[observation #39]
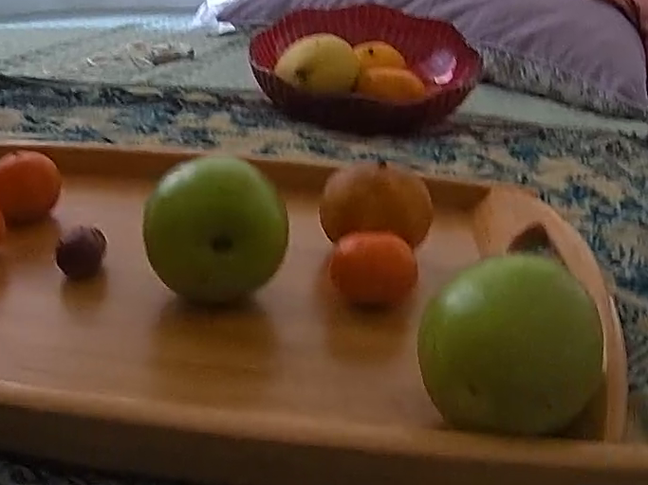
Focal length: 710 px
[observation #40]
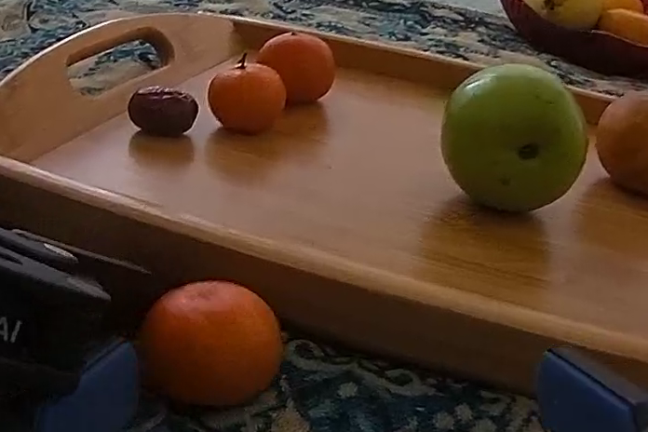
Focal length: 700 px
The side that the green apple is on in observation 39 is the left.
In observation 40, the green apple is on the right.
